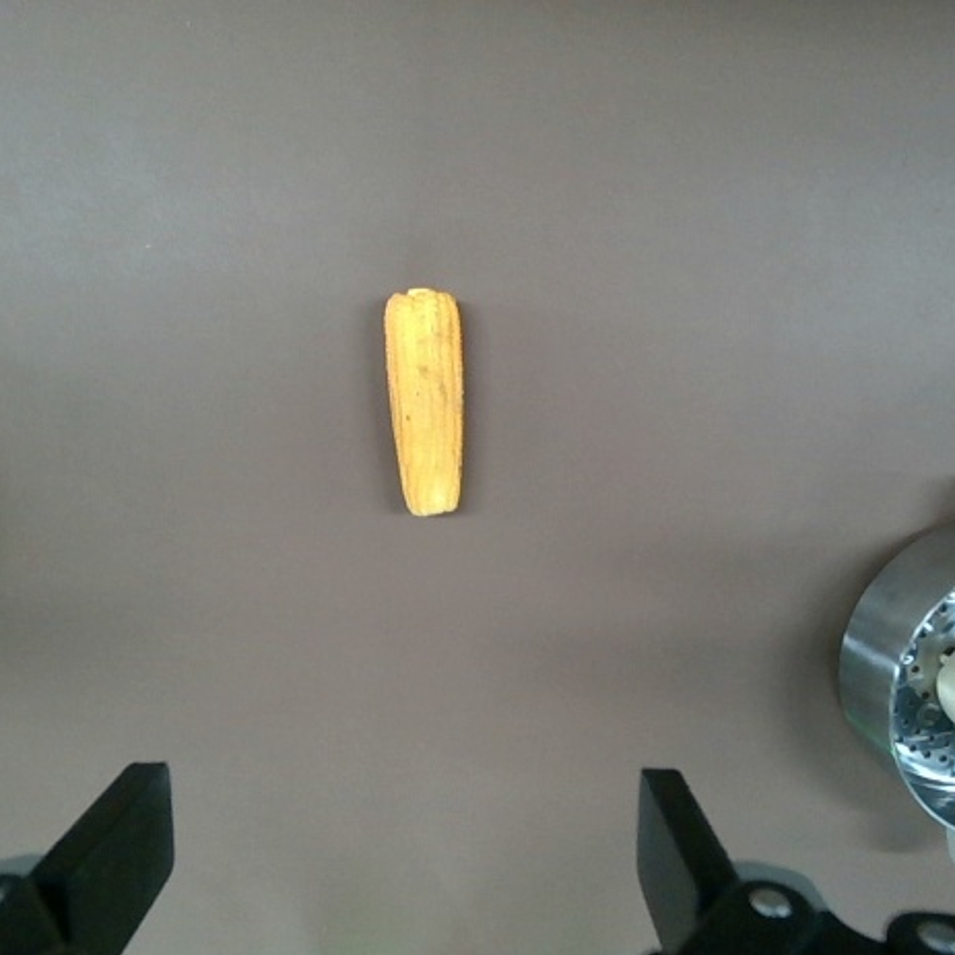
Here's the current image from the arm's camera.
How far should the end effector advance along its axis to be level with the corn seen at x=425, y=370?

15.0 inches

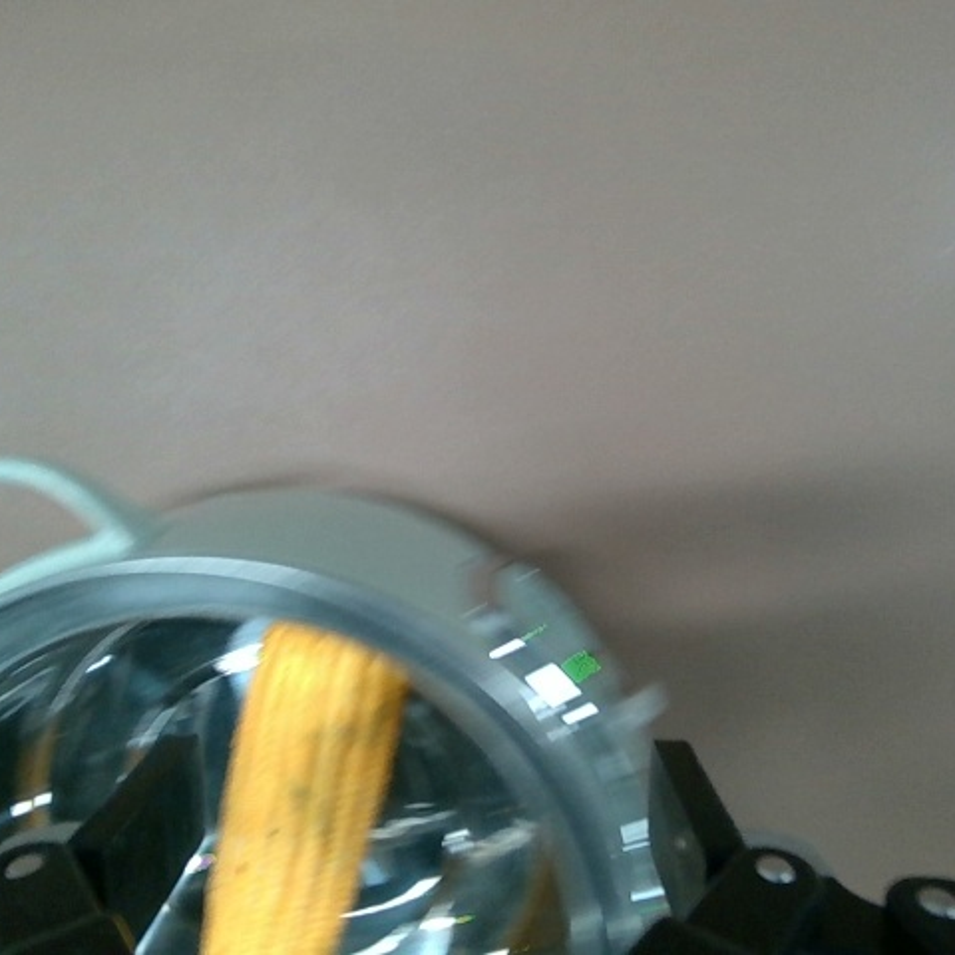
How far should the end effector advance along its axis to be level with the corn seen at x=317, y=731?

2.8 inches

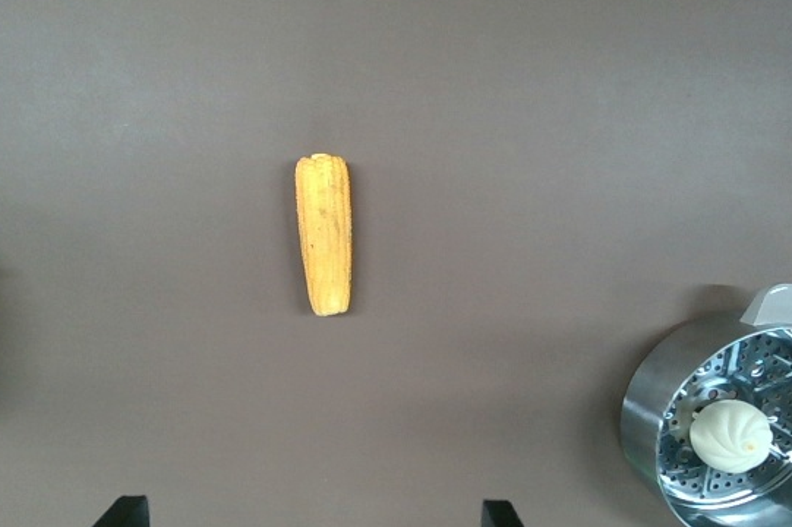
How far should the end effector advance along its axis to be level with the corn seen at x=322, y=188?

14.8 inches

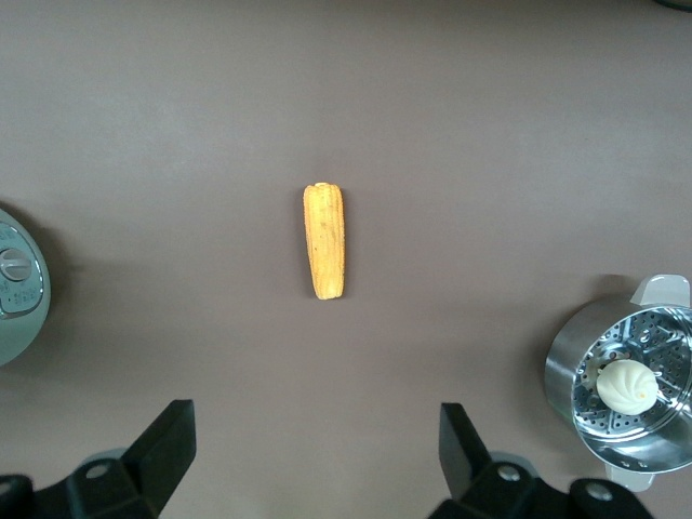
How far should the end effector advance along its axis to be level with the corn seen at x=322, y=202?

15.1 inches

